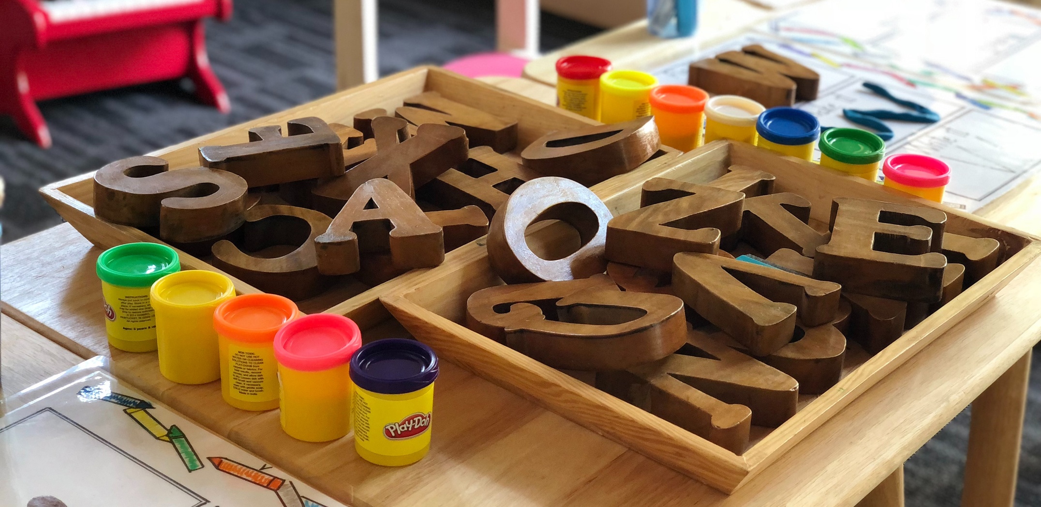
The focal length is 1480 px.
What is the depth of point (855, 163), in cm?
143.7
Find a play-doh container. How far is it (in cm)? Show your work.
Pixel: (394, 401)
Edges: (391, 466), (395, 338)
Size in the image = sqrt((395 - 391)^2 + (466 - 338)^2) = 128 px
Physical size: about 9.1 cm
Depth = focal length * physical size / size in the image = 1480 * 9.1 / 128 = 105.2 cm
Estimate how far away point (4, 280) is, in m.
1.283
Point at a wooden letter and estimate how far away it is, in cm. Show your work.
Pixel: (579, 323)
Edges: (467, 313), (683, 331)
Size in the image = sqrt((683 - 467)^2 + (331 - 313)^2) = 217 px
Physical size: about 16.7 cm
Depth = focal length * physical size / size in the image = 1480 * 16.7 / 217 = 113.9 cm
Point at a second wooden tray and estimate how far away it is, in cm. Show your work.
Pixel: (336, 108)
Edges: (71, 223), (675, 150)
Size in the image = sqrt((675 - 71)^2 + (223 - 150)^2) = 608 px
Physical size: about 63.4 cm
Depth = focal length * physical size / size in the image = 1480 * 63.4 / 608 = 154.3 cm
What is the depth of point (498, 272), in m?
1.245
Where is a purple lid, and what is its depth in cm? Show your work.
Pixel: (394, 366)
Edges: (351, 367), (436, 364)
Size in the image = sqrt((436 - 351)^2 + (367 - 364)^2) = 85 px
Physical size: about 6.2 cm
Depth = focal length * physical size / size in the image = 1480 * 6.2 / 85 = 108.0 cm
